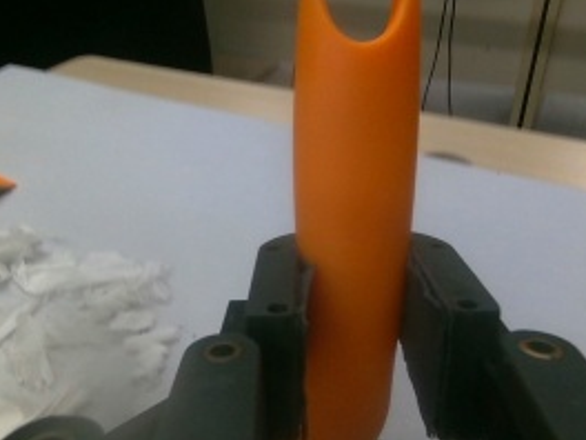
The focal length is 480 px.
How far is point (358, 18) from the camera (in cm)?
143.8
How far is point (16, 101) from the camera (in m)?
0.516
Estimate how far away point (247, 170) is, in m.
0.367
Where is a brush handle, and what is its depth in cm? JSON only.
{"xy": [356, 74], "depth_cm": 7.7}
